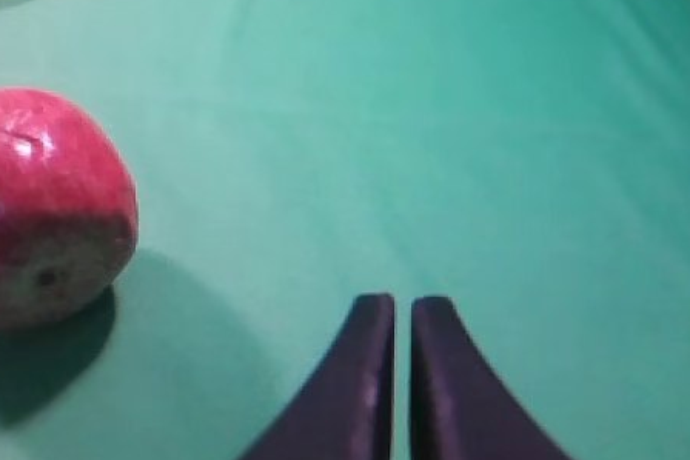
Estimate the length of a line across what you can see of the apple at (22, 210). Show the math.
Real span ≈ 8.0 cm
Edges: (22, 88), (22, 328)
Span in the image = 328 - 88 = 240 px
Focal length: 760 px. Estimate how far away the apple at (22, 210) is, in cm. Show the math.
Distance = focal length * real span / span in the image = 760 * 8.0 / 240 = 25.3 cm
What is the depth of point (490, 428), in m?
0.08
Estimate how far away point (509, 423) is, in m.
0.08
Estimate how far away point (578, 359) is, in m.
0.28
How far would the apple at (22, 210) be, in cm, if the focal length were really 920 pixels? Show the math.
Distance = focal length * real span / span in the image = 920 * 8.0 / 240 = 30.7 cm
